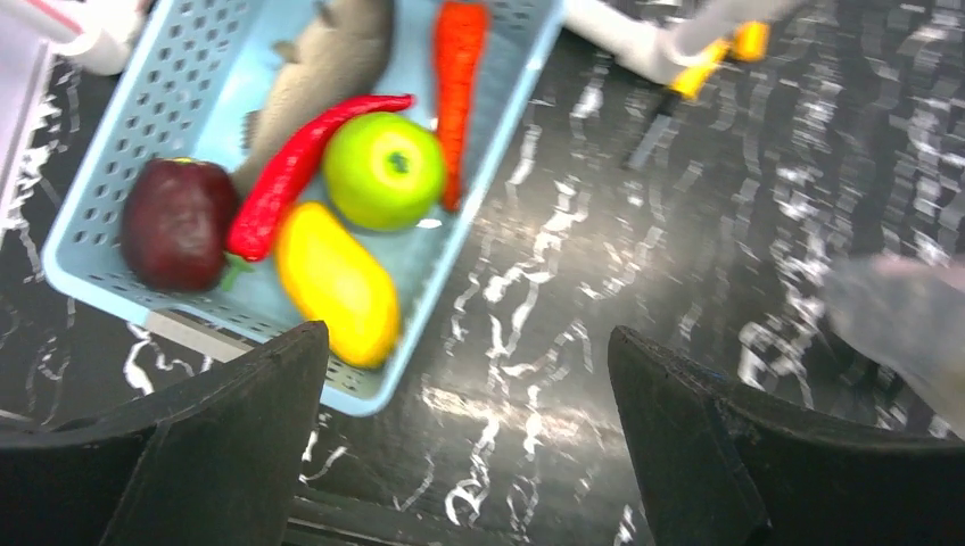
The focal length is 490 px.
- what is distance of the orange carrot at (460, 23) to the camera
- 33.4 centimeters from the camera.
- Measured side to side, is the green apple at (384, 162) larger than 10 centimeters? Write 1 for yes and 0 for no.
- 0
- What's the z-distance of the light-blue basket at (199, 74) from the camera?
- It's about 31.9 centimeters away.
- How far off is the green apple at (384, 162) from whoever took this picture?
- The depth is 29.6 centimeters.
